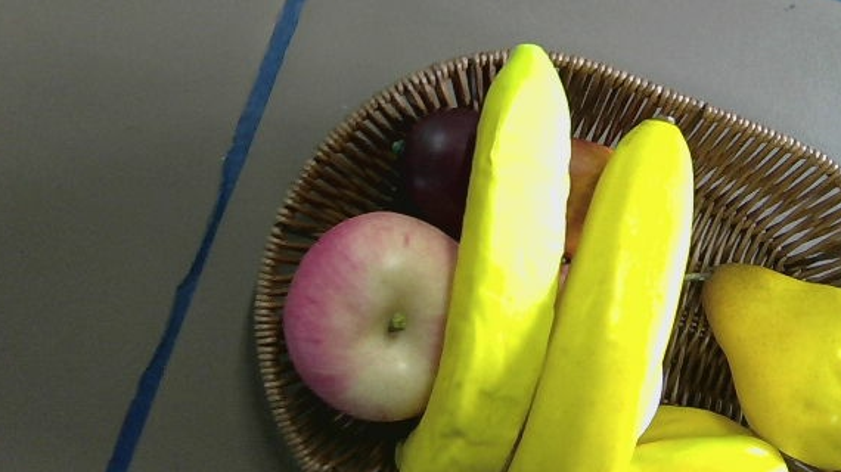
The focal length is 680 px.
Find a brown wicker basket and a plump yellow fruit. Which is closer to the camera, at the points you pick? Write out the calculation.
Brown wicker basket: at (779, 207), depth ≈ 32.9 cm
Plump yellow fruit: at (458, 450), depth ≈ 23.6 cm
Compare the depths: 23.6 < 32.9
Closer: plump yellow fruit
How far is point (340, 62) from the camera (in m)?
0.348
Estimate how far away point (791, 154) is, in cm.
30.9
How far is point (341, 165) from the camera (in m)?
0.309
